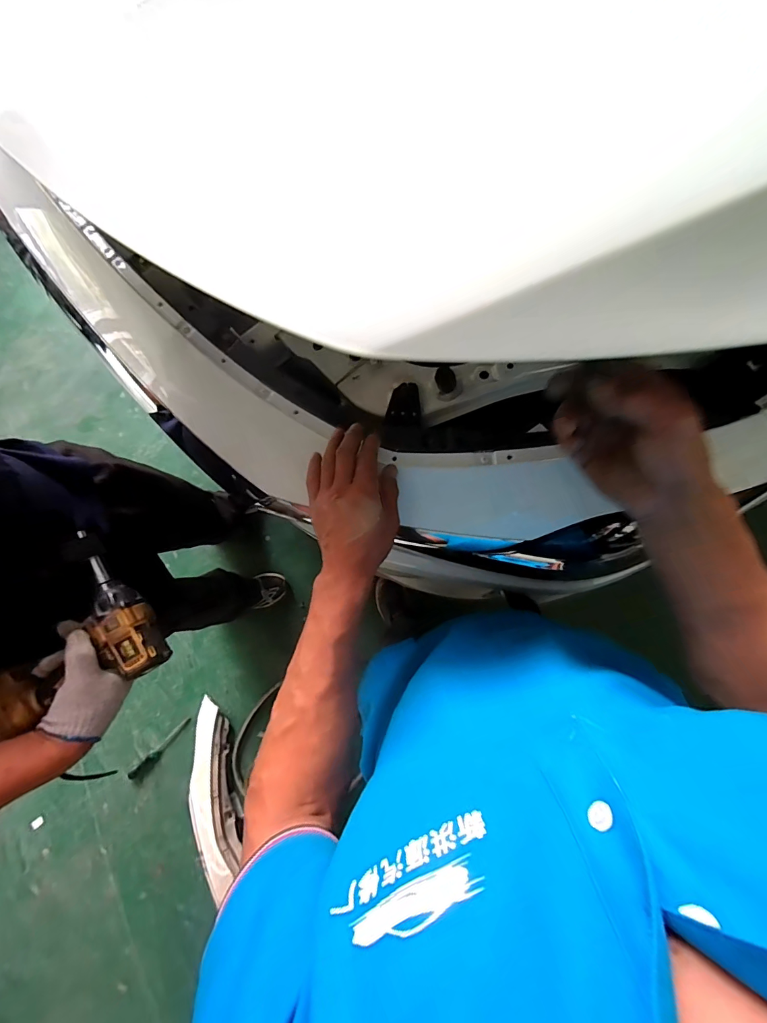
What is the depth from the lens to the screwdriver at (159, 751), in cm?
142.6
